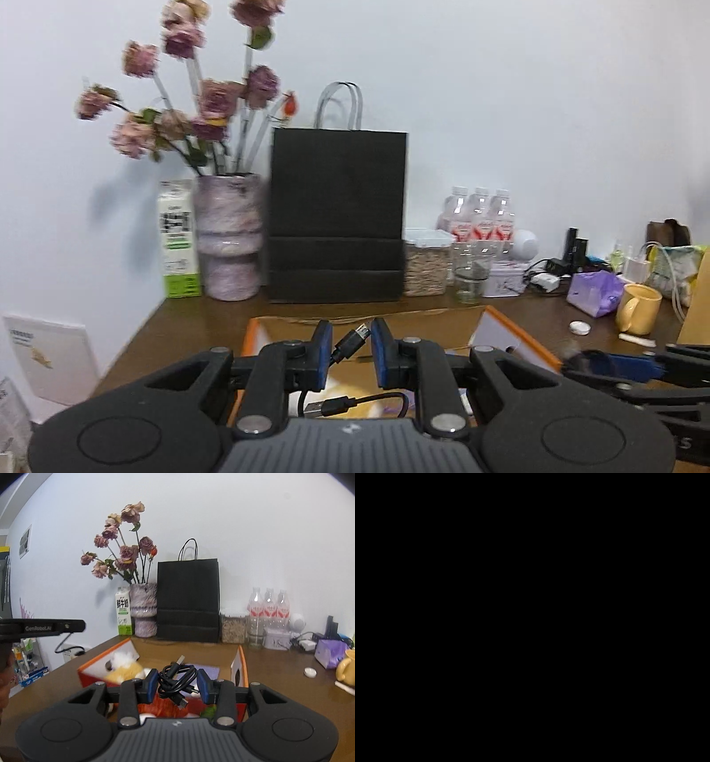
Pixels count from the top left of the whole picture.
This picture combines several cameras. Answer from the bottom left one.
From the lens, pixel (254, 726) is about 1.9 inches away.
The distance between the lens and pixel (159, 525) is 26.9 inches.
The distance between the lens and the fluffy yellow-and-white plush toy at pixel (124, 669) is 13.4 inches.
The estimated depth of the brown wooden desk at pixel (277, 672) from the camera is 15.6 inches.
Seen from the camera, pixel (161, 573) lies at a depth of 25.5 inches.
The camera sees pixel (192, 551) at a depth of 26.9 inches.
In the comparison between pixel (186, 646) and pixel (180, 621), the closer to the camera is pixel (186, 646).
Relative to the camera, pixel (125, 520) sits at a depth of 17.5 inches.
